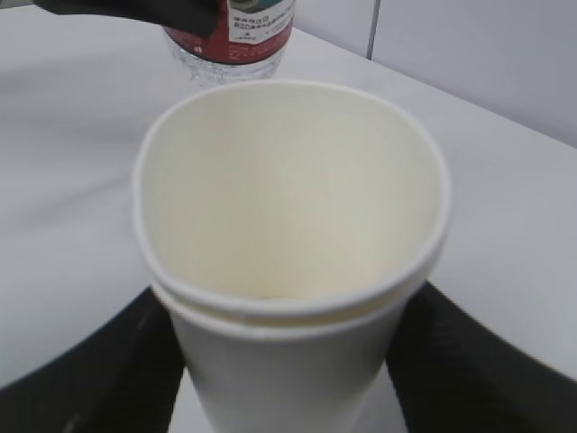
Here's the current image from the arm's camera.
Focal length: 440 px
Prompt: At which pixel can you see a cream-white cup, and how far away, in cm?
Response: (x=288, y=271), 15 cm

